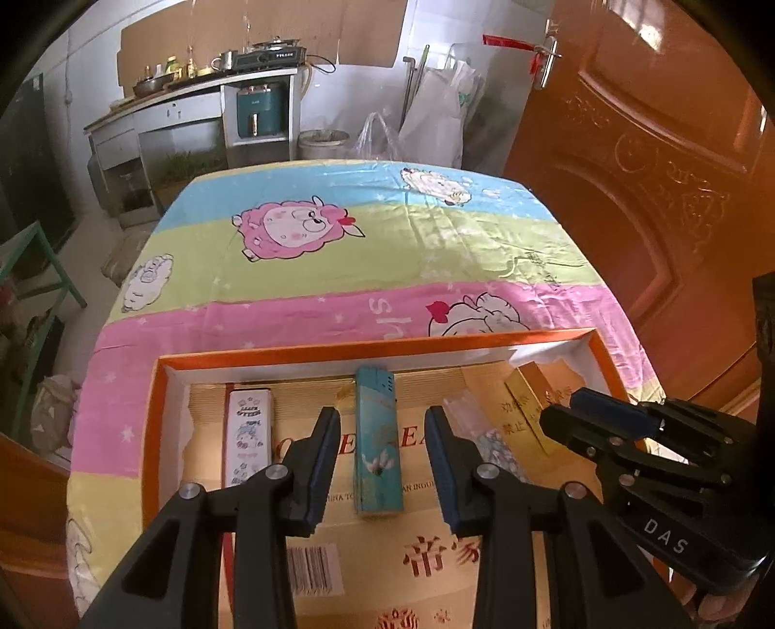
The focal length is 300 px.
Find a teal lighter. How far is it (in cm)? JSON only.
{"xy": [378, 466], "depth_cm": 13.6}
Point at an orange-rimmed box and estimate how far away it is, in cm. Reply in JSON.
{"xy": [407, 575], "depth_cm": 11.2}
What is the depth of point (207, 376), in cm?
15.2
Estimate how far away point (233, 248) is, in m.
0.24
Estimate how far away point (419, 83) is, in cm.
101.7
